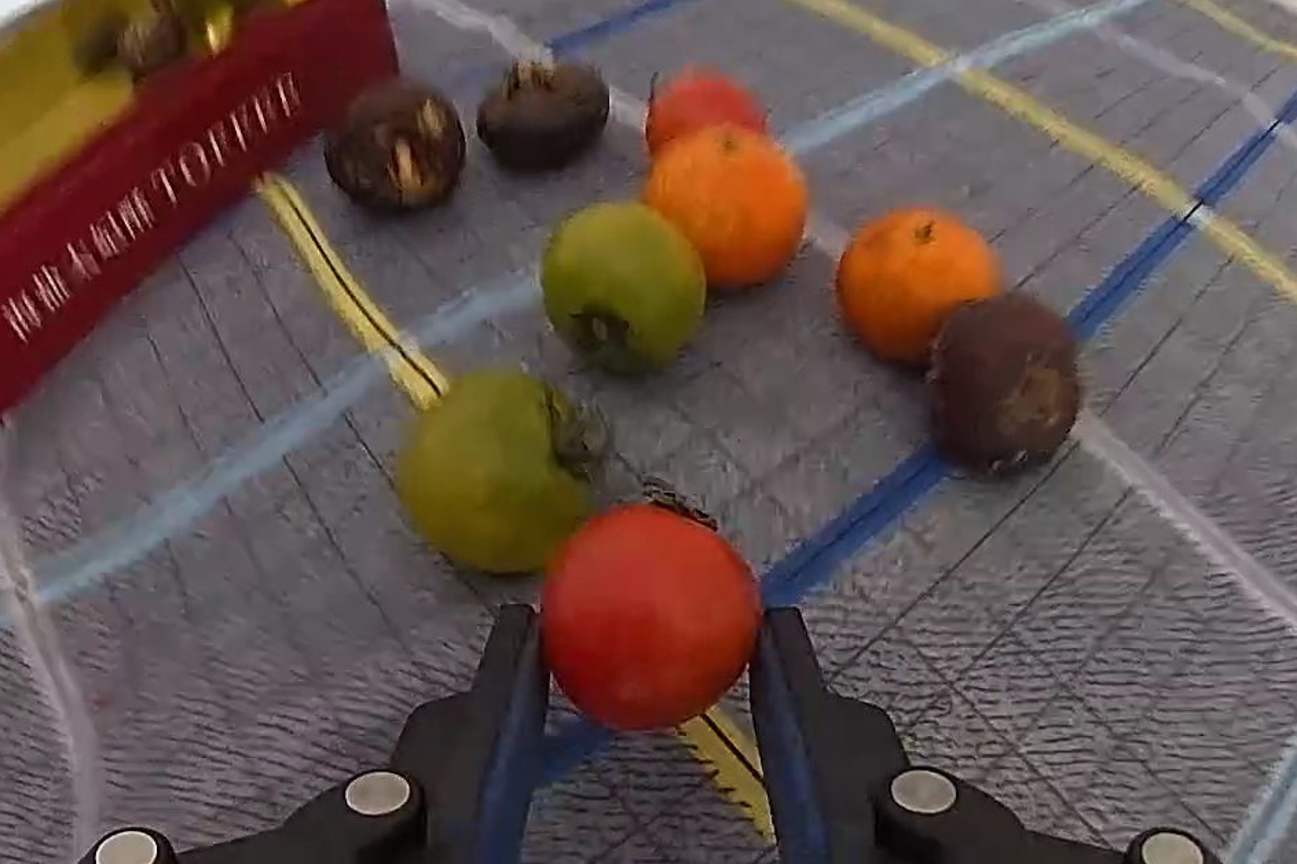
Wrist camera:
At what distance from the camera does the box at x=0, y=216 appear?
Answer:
Approximately 17.3 cm.
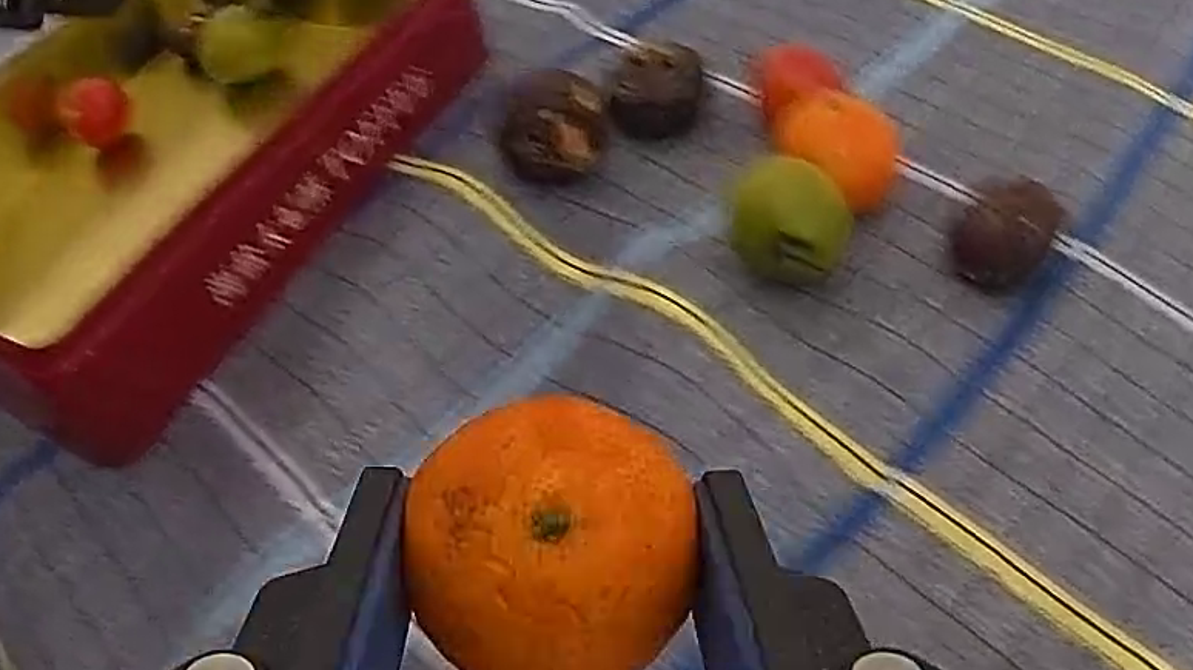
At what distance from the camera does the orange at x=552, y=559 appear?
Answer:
Approximately 10.6 cm.
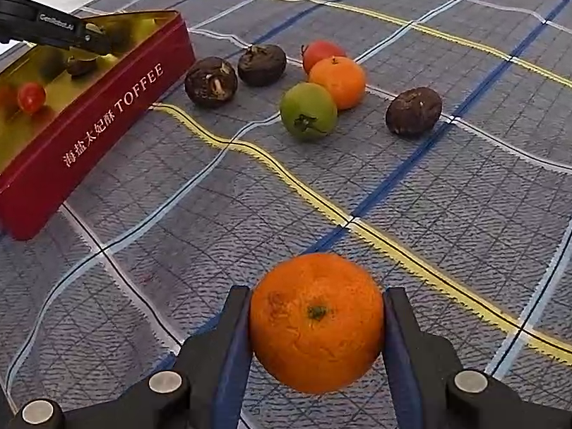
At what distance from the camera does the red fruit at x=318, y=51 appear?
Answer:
Approximately 31.6 cm.
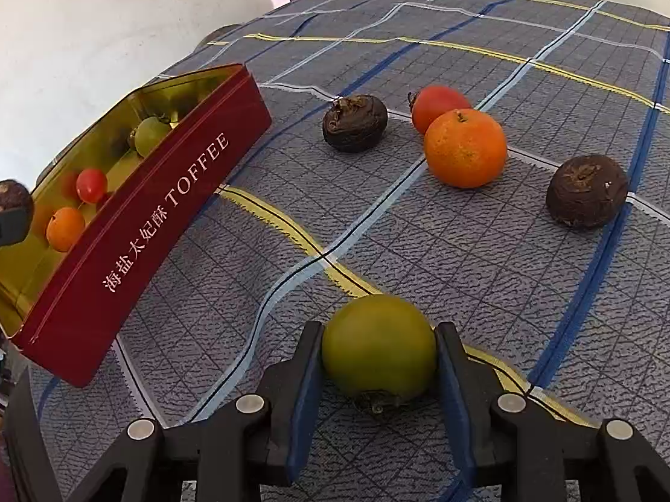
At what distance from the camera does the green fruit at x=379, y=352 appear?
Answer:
Approximately 10.1 cm.
